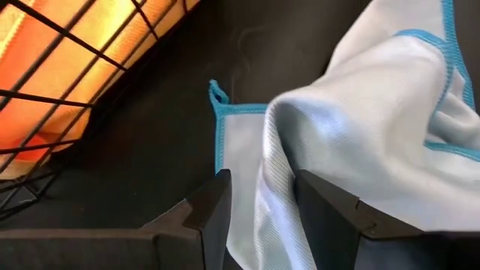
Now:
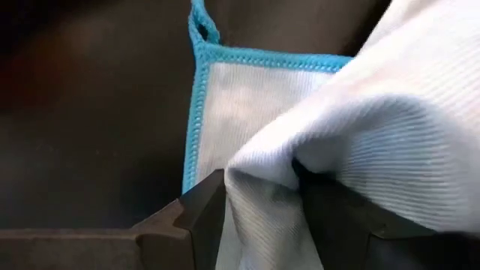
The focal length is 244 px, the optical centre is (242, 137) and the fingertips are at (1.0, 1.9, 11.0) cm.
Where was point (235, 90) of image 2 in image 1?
[243, 130]
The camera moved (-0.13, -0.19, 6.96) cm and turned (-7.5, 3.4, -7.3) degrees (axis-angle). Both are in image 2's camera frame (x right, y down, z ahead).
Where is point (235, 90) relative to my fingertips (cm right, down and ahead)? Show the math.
Match in image 1: (243, 130)
Lens distortion: small, but the point shifts too little to triangulate reliably
Depth by eye ≈ 10.8 cm
Right of the camera = (x − centre x) × depth ÷ focal length = (235 − 242) × 10.8 ÷ 244 = -0.3 cm
Down from the camera = (y − centre y) × depth ÷ focal length = (90 − 137) × 10.8 ÷ 244 = -2.1 cm
Offset = (right, down, depth) − fingertips = (-0.3, -2.1, 10.8) − (1.0, 1.9, 11.0) = (-1.3, -4.0, -0.2) cm
Between the fingers? no
